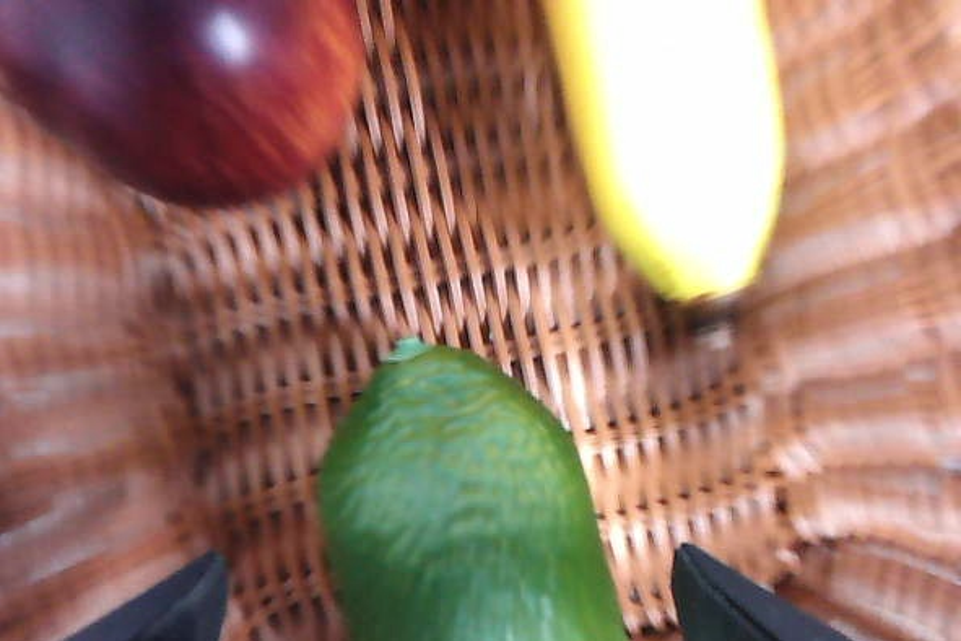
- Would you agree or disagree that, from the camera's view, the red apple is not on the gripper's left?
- disagree
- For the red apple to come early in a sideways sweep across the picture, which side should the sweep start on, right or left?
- left
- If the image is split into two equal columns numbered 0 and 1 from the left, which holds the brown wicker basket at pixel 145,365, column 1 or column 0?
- column 0
